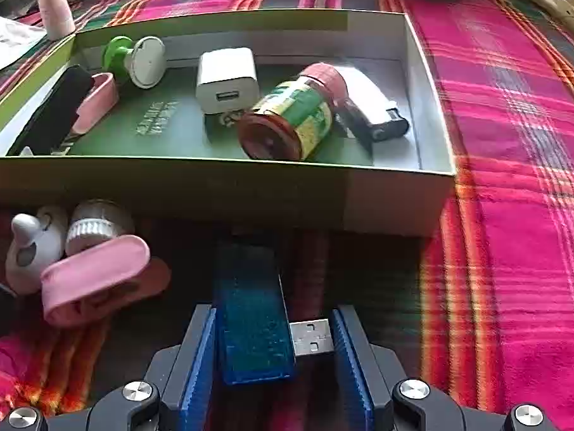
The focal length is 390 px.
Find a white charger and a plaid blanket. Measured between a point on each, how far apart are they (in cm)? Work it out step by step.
White charger: pixel (226, 80), depth ≈ 19.5 cm
Plaid blanket: pixel (559, 269), depth ≈ 13.1 cm
Offset in the image plane ≈ 17.2 cm
Depth offset = 19.5 − 13.1 = 6.4 cm
Distance = √(offset in the image plane² + depth offset²) = √(17.2² + 6.4²) = 18.4 cm
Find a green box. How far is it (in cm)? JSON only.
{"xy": [210, 180], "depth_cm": 14.0}
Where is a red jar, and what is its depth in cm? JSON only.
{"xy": [293, 116], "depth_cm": 15.4}
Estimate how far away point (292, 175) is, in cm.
13.2
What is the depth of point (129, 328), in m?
0.13
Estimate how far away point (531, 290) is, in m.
0.13
